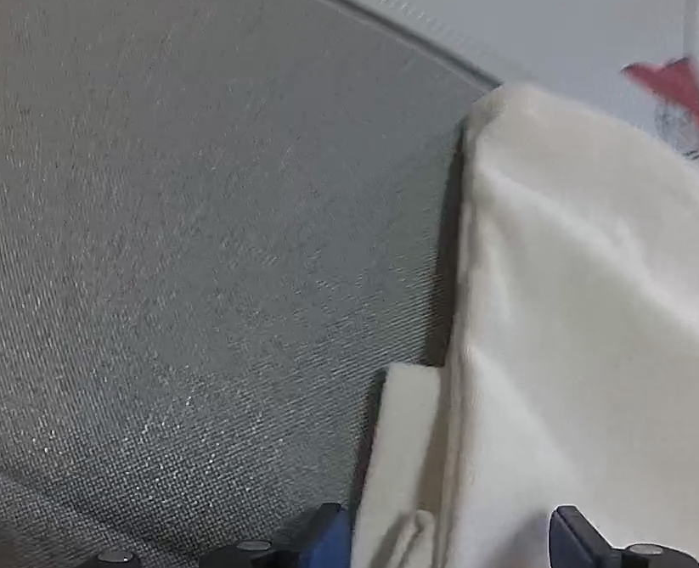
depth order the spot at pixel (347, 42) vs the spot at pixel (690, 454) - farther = the spot at pixel (347, 42)
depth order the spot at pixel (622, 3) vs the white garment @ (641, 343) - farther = the spot at pixel (622, 3)
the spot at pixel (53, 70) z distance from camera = 18.2 centimeters
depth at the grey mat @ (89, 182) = 17.5 centimeters
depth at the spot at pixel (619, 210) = 19.1 centimeters
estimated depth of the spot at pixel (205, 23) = 20.5 centimeters
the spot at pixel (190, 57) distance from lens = 19.9 centimeters
